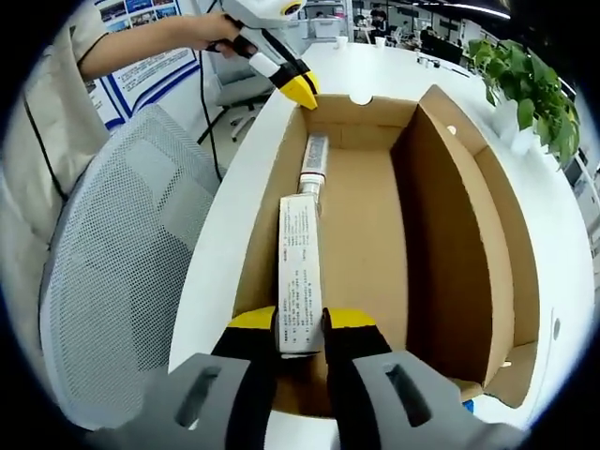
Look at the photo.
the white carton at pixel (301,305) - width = 2.6 cm
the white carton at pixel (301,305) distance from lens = 11.0 cm
